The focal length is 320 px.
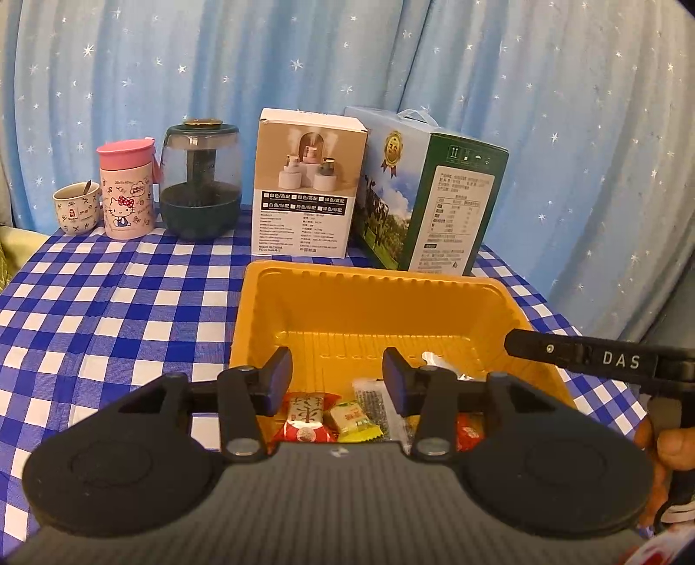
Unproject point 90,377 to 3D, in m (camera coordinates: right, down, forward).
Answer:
(-0.221, 0.091, 0.216)

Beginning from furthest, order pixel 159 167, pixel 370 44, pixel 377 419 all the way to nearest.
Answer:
1. pixel 370 44
2. pixel 159 167
3. pixel 377 419

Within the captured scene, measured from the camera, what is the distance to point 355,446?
0.060 meters

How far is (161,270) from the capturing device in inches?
14.37

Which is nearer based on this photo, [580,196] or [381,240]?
[381,240]

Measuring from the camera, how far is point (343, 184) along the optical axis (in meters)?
0.403

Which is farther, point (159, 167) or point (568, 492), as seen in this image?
point (159, 167)

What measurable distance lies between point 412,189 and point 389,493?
33.9cm

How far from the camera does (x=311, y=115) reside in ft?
1.291

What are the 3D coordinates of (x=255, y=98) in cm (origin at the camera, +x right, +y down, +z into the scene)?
(-17.8, -37.7, 60.4)

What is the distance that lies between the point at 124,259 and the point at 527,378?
492 millimetres

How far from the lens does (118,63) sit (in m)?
0.510

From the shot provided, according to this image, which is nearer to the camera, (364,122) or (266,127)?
(266,127)

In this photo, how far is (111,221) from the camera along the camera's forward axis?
39.2 centimetres

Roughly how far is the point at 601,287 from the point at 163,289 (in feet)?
3.722

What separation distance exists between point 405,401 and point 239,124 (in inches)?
26.70

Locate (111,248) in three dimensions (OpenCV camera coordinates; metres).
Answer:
(-0.324, -0.039, 0.380)

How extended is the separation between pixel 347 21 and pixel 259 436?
60.8cm

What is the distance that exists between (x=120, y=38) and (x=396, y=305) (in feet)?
2.737

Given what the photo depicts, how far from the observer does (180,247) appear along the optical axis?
0.415 m

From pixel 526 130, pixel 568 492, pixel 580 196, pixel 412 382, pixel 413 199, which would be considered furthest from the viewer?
pixel 580 196

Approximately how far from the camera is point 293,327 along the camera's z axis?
0.315 meters

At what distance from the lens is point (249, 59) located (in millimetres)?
544
